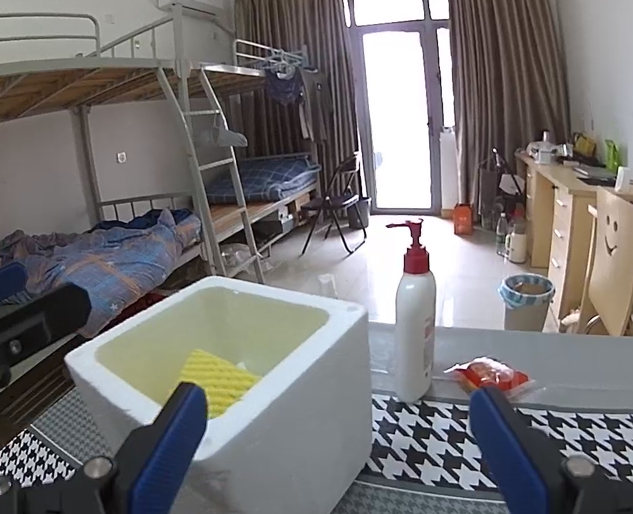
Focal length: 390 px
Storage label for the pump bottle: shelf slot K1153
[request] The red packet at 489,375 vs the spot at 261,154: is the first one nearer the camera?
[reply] Yes
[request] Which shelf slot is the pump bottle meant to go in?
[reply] The pump bottle should go in shelf slot K1153.
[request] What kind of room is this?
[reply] A dorm room with bunk beds
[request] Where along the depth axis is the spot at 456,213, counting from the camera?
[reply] ~3.30 m
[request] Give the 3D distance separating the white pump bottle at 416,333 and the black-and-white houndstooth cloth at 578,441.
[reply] ~0.21 m
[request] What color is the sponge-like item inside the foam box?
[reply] Yellow
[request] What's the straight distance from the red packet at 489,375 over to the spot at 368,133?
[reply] ~3.79 m
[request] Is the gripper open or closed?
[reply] Open
